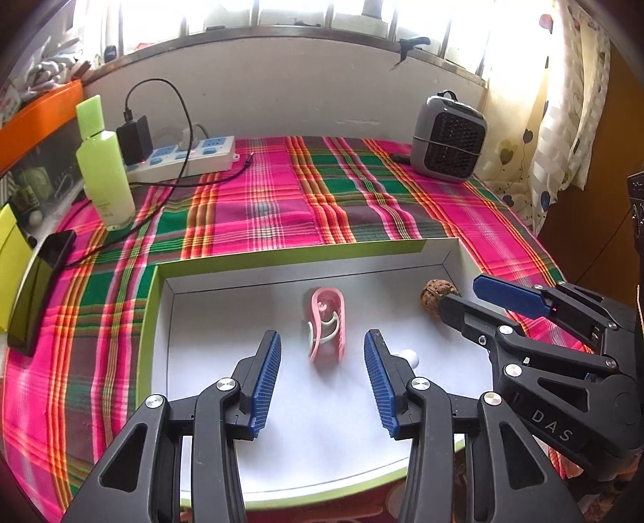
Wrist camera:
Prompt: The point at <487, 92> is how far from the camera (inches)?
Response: about 16.1 inches

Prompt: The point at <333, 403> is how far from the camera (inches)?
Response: about 5.3 inches

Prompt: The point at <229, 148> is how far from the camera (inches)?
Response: about 11.2 inches

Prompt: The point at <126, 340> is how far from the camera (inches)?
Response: about 5.4 inches

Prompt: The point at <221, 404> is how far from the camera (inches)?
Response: about 2.6 inches

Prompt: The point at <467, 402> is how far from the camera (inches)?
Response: about 2.7 inches

